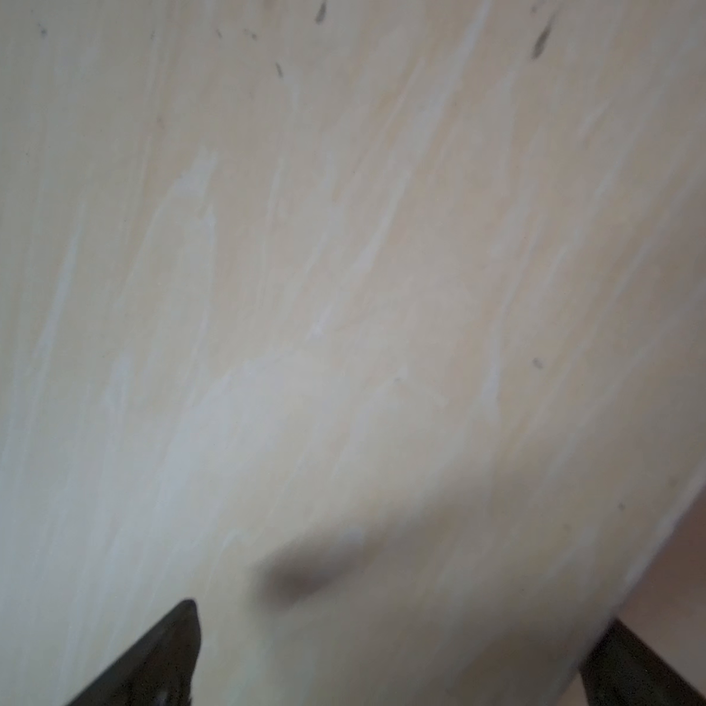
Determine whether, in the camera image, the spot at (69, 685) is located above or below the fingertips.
below

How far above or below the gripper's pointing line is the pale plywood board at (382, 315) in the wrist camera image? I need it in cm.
5.5 cm up

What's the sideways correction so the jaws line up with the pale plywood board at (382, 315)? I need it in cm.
0.1 cm left

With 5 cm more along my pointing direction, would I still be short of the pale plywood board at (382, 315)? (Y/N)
N

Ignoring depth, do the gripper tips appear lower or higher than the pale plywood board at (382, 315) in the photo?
lower

